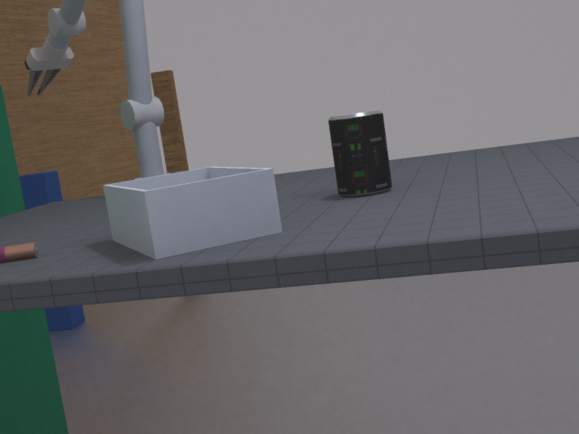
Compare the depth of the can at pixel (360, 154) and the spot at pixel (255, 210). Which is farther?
Between the can at pixel (360, 154) and the spot at pixel (255, 210), the object deeper in the scene is the can at pixel (360, 154).

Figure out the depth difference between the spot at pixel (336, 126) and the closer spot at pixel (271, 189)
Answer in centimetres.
Behind the spot at pixel (271, 189), at a greater camera distance, sits the spot at pixel (336, 126), by 20.0cm.

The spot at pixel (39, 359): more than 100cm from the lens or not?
Yes

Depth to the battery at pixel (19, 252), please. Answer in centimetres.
The estimated depth of the battery at pixel (19, 252) from the camera is 90.4cm.

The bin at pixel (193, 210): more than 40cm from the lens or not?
Yes

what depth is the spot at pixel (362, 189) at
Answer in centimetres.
The range from the camera to the spot at pixel (362, 189) is 103.1cm.

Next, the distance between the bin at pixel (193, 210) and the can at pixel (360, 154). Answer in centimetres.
Measured point to point, the bin at pixel (193, 210) and the can at pixel (360, 154) are 30.5cm apart.

